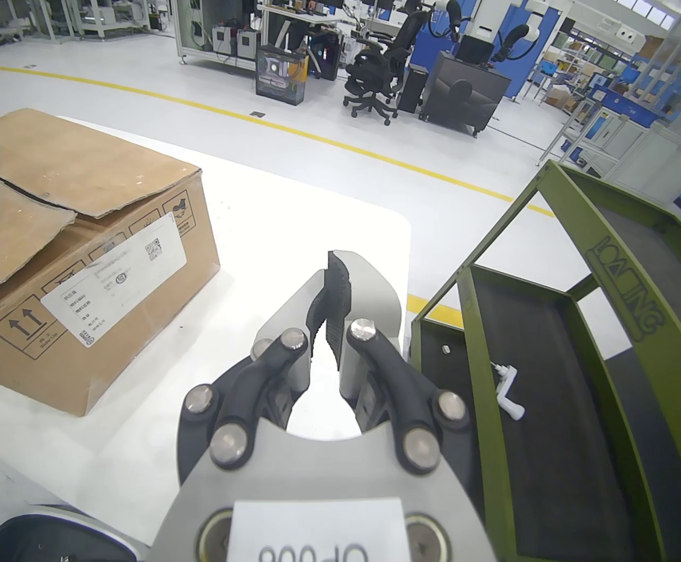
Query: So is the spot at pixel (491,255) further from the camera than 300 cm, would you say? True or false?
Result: false
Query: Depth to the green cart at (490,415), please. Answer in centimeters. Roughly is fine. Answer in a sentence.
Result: That's 47 cm.
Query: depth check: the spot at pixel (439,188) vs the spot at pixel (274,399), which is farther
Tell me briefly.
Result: The spot at pixel (439,188), by depth.
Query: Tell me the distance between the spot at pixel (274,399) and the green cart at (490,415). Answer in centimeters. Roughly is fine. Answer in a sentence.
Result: It comes to 56 cm.
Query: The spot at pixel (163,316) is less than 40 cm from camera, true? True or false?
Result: true
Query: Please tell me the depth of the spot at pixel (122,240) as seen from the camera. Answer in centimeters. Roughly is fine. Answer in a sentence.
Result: The depth is 22 cm.
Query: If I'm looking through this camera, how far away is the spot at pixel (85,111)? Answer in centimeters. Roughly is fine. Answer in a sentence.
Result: I'd estimate 182 cm.
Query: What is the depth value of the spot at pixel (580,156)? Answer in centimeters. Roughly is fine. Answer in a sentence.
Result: I'd say 314 cm.
